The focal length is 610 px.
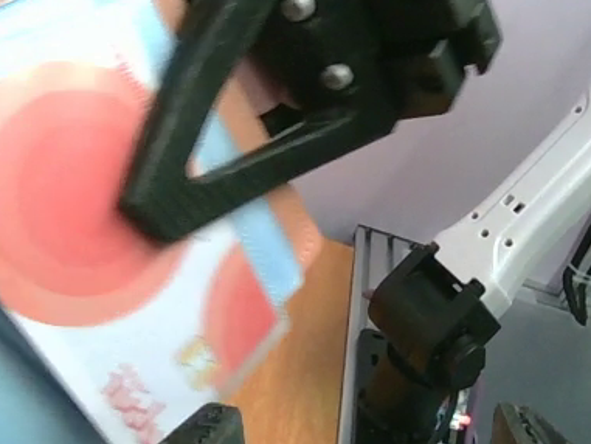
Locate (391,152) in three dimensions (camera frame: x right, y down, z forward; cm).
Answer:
(11.7, -8.3, 72.6)

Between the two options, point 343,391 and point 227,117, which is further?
point 343,391

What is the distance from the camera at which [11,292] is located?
0.374ft

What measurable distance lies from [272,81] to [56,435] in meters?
0.100

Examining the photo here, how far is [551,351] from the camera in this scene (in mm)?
651

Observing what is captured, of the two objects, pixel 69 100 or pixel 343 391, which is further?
pixel 343 391

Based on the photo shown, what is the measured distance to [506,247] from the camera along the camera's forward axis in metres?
0.407

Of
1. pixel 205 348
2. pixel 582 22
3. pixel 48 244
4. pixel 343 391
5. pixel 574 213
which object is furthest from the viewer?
pixel 582 22

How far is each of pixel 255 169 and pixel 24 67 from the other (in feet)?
0.170

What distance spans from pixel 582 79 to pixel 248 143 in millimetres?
622

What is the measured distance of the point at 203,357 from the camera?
0.144m

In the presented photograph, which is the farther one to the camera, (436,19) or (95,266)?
(436,19)

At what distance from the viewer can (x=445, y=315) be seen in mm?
405

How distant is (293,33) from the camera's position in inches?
5.96

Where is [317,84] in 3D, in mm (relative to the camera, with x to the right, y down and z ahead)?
(6, -36, 160)

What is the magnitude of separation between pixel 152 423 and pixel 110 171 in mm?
54

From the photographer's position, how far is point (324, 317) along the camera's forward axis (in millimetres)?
601

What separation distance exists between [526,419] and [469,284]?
13.18 inches

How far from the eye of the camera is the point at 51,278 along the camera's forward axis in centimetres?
11.9

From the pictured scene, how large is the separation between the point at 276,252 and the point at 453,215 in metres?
0.633

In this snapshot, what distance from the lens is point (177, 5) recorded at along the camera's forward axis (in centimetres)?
14.0

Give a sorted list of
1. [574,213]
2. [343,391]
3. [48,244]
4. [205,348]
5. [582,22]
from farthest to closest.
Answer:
[582,22]
[343,391]
[574,213]
[205,348]
[48,244]

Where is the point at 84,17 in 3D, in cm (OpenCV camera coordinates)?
(-4.1, -4.0, 12.4)
